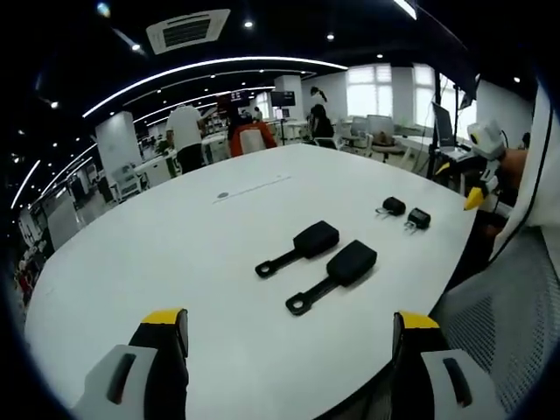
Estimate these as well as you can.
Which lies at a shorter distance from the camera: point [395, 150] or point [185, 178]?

point [185, 178]

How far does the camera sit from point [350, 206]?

430mm

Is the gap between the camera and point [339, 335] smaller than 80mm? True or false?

false

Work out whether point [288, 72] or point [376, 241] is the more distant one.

point [288, 72]

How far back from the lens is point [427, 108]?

2598mm

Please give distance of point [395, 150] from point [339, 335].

3202mm

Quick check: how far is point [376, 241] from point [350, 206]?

133mm

